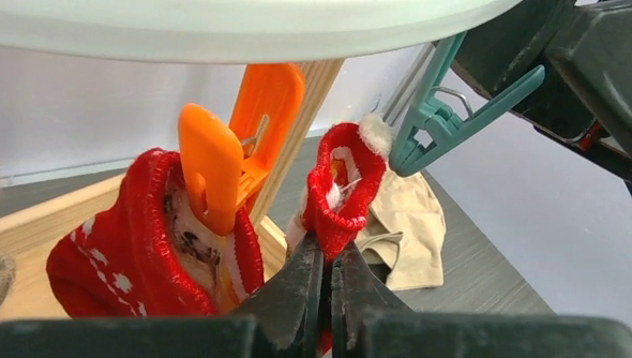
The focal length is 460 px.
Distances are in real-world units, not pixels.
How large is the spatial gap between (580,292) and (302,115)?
23.74 inches

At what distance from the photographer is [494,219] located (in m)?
0.849

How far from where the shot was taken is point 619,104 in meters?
0.104

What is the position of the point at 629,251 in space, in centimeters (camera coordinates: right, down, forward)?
(48.8, 11.2, 69.4)

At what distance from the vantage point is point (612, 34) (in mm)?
96

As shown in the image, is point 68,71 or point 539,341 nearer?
point 539,341

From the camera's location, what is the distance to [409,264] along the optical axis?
26.29 inches

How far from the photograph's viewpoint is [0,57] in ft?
1.479

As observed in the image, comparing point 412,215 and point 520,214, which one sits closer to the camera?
point 412,215

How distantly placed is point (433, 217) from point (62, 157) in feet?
1.728

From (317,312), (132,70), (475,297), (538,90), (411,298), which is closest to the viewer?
(317,312)

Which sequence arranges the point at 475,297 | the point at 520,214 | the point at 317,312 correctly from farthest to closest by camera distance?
1. the point at 520,214
2. the point at 475,297
3. the point at 317,312

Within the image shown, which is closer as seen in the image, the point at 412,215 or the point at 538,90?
the point at 538,90

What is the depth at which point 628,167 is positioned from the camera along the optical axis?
16.3 cm

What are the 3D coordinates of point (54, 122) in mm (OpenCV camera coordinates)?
(-298, -64, 537)

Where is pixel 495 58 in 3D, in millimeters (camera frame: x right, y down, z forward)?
(69, -46, 175)

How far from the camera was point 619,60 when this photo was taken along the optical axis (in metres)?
0.099

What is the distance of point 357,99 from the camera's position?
878 mm

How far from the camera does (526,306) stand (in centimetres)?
75.5

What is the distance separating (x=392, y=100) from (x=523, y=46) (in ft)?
2.596

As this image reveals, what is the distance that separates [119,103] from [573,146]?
525 mm

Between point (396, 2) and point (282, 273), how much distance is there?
64 millimetres
